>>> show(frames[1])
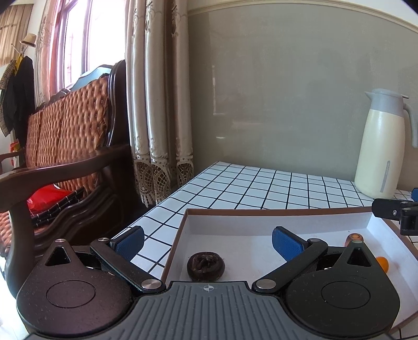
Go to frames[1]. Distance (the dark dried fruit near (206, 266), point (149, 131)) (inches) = 18.5
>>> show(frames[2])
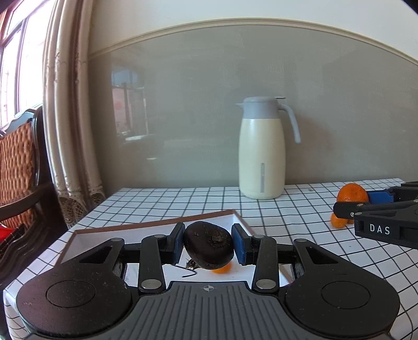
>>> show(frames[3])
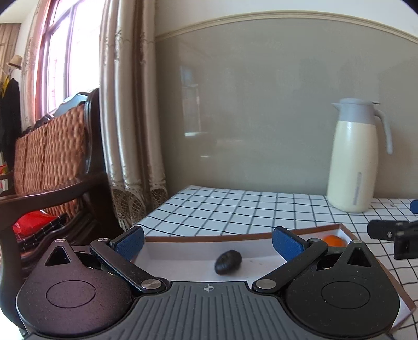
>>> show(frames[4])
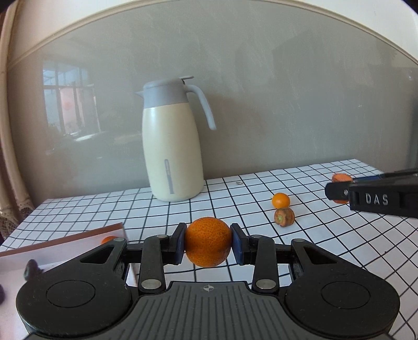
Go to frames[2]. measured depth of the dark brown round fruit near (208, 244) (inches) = 4.9
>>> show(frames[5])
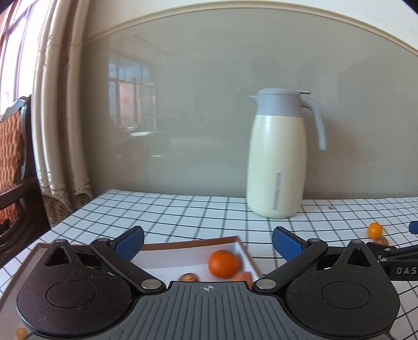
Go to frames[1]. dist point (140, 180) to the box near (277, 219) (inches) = 19.7
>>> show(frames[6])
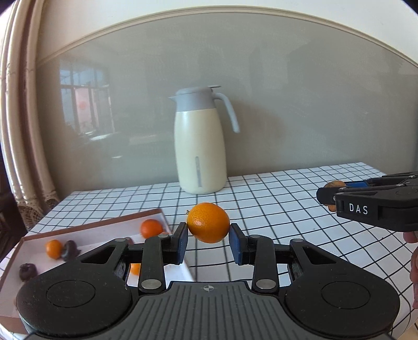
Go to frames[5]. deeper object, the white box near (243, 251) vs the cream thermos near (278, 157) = cream thermos
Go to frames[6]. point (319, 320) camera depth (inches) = 1.5
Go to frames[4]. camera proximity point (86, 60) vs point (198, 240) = point (198, 240)
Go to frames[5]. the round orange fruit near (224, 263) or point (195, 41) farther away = point (195, 41)
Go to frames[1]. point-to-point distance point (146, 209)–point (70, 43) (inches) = 70.7
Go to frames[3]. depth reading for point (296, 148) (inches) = 20.8
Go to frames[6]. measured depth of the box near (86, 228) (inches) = 12.7
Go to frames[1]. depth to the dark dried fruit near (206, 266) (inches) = 8.1
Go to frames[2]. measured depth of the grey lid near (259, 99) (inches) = 18.0
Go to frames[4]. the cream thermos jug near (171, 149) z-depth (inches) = 16.0
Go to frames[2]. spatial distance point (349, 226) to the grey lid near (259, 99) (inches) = 14.9
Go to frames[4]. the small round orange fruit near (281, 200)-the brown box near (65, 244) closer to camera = brown box
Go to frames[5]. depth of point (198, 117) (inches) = 20.1
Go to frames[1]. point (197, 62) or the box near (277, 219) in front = box near (277, 219)
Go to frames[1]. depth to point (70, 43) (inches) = 43.9
